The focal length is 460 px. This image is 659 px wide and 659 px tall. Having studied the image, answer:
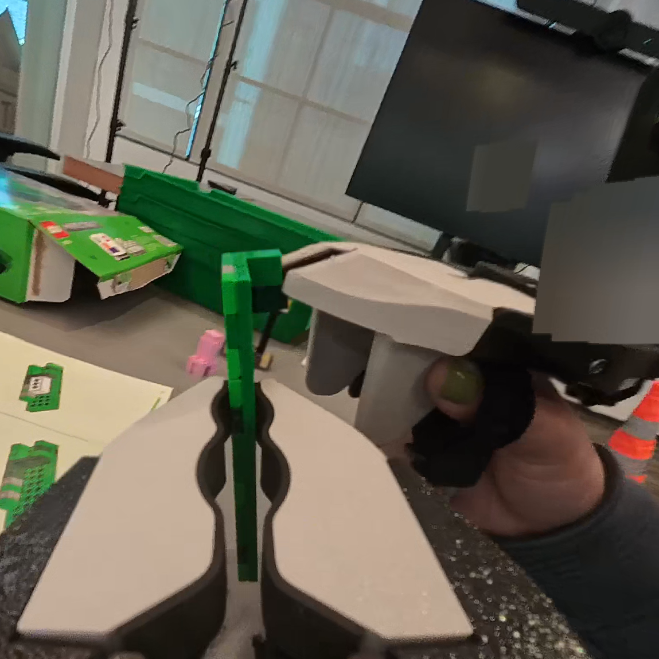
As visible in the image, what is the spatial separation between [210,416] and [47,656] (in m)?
0.06

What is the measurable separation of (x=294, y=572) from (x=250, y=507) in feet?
0.21

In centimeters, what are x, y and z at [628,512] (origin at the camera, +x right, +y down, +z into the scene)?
(11.8, 7.7, 20.1)

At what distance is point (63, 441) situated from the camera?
0.24 m

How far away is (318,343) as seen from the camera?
0.18 m

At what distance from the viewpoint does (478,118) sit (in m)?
2.80

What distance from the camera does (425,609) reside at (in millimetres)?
64

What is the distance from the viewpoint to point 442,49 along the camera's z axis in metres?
2.73

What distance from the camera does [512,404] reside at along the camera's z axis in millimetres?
155

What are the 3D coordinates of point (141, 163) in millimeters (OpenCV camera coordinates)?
(-1666, -1388, 4107)

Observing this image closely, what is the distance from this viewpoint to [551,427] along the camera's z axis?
0.17 m

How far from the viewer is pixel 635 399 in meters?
3.88

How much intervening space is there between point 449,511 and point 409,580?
0.02 m

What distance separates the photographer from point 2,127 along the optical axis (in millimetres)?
3494

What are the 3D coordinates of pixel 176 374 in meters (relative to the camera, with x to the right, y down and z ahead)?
(-0.134, 0.042, 0.384)
